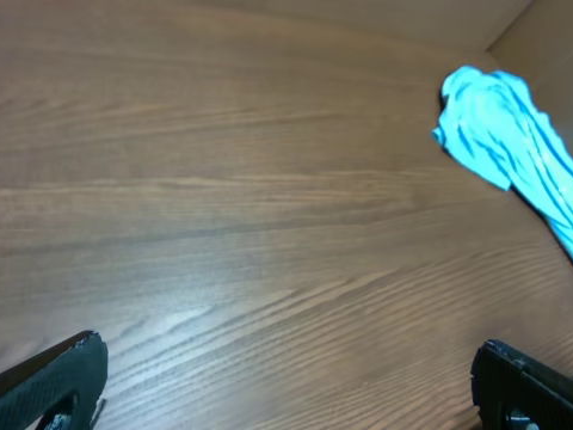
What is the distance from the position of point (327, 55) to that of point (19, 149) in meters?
0.530

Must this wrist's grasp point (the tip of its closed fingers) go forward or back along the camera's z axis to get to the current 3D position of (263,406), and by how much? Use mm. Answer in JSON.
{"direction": "forward", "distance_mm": 280}

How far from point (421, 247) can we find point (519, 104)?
0.499 metres

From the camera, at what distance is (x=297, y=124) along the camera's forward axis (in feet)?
1.960

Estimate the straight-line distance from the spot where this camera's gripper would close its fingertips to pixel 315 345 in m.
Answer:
0.350

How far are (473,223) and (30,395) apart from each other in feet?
2.191

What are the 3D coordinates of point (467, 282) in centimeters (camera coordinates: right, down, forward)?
(26.5, 9.9, 56.1)

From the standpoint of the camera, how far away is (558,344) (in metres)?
0.566

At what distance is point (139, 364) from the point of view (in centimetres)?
35.4

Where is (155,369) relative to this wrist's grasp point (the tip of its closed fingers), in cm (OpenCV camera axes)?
(-12.1, 10.8, 26.2)

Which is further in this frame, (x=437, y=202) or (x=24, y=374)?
(x=437, y=202)

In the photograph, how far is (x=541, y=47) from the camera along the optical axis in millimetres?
920

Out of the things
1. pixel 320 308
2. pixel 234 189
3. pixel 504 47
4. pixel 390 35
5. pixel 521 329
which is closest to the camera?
pixel 320 308

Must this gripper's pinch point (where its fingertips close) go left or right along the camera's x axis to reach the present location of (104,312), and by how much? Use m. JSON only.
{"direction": "left", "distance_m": 0.171}

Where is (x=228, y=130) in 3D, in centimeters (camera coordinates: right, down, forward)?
(-8.0, -11.7, 53.9)

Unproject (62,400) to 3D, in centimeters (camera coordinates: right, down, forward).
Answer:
(-4.6, 3.8, 8.0)

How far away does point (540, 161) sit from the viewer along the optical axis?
0.760 m

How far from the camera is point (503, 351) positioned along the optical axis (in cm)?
8.3

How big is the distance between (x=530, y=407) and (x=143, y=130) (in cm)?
49.1

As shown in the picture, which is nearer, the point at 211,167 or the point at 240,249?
the point at 240,249

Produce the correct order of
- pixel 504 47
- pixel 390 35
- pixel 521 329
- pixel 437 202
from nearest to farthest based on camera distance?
pixel 521 329 < pixel 437 202 < pixel 390 35 < pixel 504 47

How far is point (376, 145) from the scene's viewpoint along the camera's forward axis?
64.4 centimetres

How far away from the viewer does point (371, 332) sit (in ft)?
1.512

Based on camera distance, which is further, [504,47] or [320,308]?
[504,47]

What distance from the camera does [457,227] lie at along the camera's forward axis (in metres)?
0.615

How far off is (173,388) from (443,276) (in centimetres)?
38.8

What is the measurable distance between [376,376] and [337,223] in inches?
7.72
